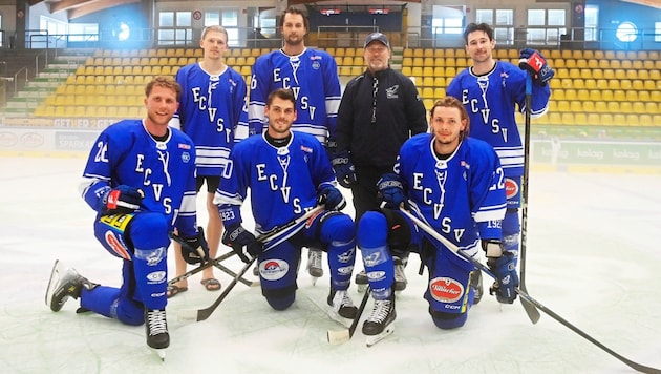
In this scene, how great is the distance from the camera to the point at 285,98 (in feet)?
7.87

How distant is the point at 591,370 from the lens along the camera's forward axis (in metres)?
1.92

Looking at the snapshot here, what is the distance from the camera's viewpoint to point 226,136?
2.84 m

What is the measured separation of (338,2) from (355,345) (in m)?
14.1

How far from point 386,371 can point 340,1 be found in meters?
14.4

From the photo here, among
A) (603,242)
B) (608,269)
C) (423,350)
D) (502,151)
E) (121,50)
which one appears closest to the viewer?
(423,350)

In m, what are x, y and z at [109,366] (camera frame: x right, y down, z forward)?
(-0.72, 0.59, 1.90)

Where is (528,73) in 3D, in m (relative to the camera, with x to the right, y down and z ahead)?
(0.86, -0.49, 2.53)

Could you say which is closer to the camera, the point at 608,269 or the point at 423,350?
the point at 423,350

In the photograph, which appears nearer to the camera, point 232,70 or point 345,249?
point 345,249

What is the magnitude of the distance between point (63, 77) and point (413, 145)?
12.9 meters

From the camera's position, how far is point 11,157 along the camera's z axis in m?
9.55

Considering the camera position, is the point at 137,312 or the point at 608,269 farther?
the point at 608,269

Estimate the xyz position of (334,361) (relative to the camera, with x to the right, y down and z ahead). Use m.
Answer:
(0.01, 0.59, 1.96)

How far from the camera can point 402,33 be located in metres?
14.1

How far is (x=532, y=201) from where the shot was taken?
5.78 metres

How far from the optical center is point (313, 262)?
304 centimetres

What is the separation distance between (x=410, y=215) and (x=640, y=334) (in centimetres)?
101

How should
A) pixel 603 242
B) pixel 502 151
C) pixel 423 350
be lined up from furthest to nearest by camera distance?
1. pixel 603 242
2. pixel 502 151
3. pixel 423 350

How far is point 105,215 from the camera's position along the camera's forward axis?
6.89ft

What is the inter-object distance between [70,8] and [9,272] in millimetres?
16815

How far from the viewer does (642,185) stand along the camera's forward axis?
6.93 metres

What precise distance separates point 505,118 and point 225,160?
4.40ft
